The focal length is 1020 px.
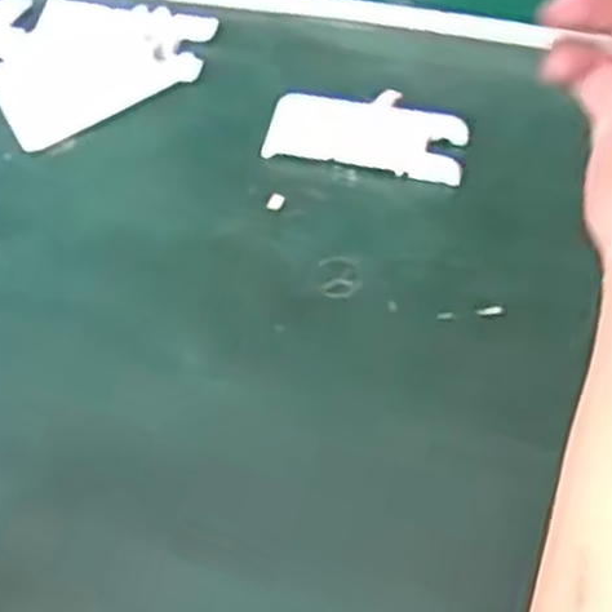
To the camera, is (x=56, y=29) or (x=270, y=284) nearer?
(x=270, y=284)

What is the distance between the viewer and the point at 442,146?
0.55 metres

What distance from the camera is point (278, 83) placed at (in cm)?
56.9

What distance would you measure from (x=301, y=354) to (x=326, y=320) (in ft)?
0.07

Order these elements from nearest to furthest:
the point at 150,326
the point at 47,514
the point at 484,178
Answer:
the point at 47,514 < the point at 150,326 < the point at 484,178

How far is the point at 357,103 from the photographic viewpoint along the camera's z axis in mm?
564

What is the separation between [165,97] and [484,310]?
0.21 m

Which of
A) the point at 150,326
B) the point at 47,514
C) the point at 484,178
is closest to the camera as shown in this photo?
the point at 47,514

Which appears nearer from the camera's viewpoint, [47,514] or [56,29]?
[47,514]

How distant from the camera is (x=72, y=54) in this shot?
22.48 inches

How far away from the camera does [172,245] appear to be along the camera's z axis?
510mm

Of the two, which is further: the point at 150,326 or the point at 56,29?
the point at 56,29

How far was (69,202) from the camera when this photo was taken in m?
0.53

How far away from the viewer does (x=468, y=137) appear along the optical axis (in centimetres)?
55.2

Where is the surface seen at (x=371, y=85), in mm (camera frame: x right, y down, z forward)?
(36, -123, 573)

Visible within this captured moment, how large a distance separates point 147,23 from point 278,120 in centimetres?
10.1

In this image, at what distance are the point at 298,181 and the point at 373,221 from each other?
0.151ft

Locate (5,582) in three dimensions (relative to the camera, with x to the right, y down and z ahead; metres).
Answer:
(-0.123, 0.113, 0.407)

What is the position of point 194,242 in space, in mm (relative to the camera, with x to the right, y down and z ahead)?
(-57, -32, 511)

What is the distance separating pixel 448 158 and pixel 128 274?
180mm

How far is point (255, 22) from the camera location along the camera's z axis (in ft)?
1.93

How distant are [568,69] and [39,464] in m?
0.27

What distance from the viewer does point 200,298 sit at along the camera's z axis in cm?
49.2
